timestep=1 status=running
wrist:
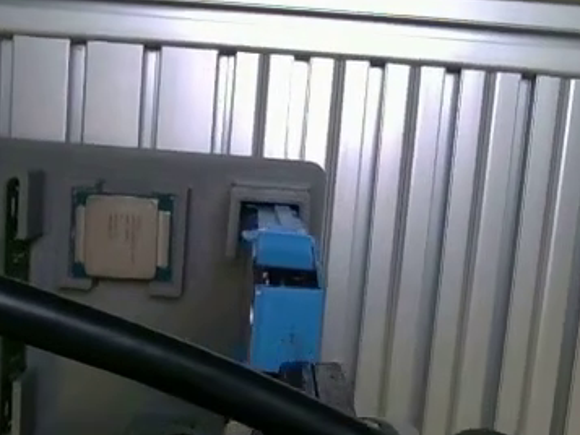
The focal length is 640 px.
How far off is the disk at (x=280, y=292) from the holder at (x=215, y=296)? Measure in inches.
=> 6.3
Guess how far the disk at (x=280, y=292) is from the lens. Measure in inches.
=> 7.2
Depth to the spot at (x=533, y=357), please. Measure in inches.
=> 14.1
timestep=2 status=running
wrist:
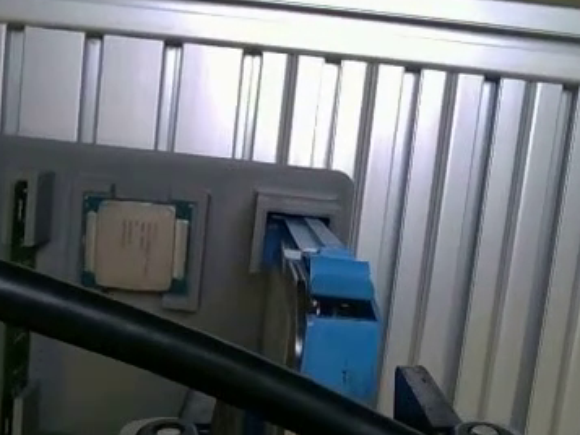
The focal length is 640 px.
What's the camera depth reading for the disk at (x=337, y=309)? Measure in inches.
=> 6.6
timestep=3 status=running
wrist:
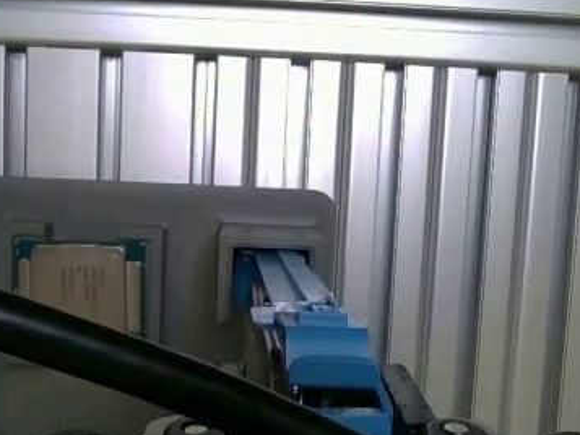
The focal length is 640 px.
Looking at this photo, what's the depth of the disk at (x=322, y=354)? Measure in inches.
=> 4.5
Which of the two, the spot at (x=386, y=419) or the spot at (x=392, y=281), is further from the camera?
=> spot at (x=392, y=281)
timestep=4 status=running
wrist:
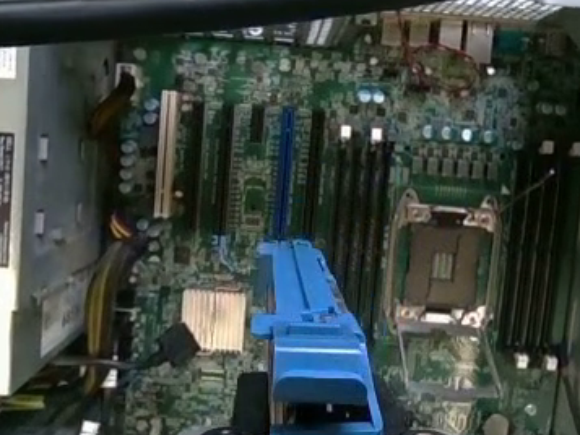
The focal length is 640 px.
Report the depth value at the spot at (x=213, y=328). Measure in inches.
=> 17.8
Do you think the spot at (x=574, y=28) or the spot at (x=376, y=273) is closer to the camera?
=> spot at (x=574, y=28)
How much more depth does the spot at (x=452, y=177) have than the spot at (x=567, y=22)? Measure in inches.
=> 3.1
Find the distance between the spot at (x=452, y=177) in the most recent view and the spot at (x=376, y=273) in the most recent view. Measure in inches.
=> 3.4
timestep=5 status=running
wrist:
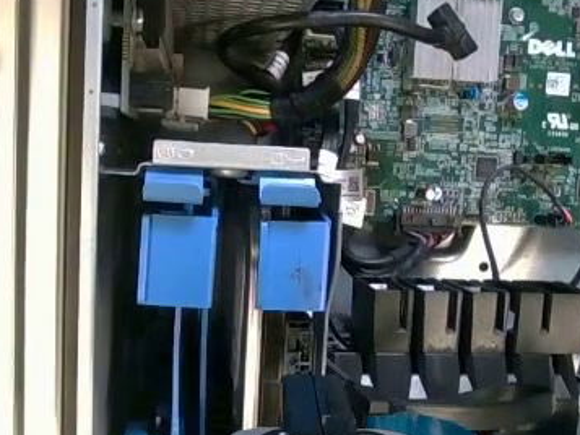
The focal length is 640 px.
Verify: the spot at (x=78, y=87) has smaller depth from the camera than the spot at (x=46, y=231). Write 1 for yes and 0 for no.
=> 1
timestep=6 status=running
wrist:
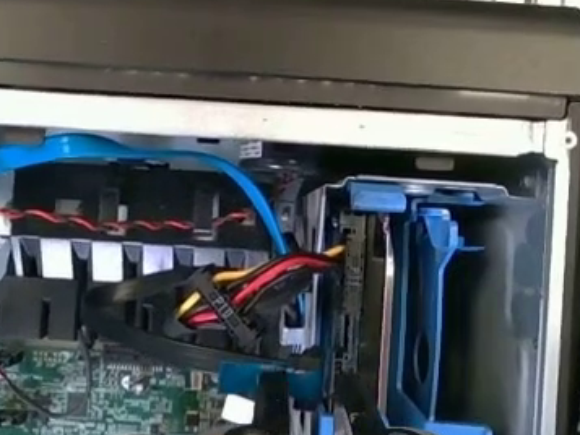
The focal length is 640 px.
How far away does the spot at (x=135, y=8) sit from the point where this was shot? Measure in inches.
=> 7.3
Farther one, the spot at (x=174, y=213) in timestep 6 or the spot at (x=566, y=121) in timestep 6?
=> spot at (x=174, y=213) in timestep 6
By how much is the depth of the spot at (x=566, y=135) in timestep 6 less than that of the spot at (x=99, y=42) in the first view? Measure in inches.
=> 5.5
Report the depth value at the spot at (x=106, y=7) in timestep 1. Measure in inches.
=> 13.0
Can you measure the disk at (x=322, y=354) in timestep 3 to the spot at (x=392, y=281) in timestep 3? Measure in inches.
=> 6.6
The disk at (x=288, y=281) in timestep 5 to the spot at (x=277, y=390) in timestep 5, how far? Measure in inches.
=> 1.4
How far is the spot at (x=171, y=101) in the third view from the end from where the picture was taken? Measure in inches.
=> 16.9
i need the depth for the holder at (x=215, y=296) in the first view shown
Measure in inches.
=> 13.3
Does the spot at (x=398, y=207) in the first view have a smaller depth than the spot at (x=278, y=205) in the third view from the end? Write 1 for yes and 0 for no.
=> 1
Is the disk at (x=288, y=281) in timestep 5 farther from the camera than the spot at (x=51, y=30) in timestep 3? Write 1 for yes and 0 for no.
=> 0
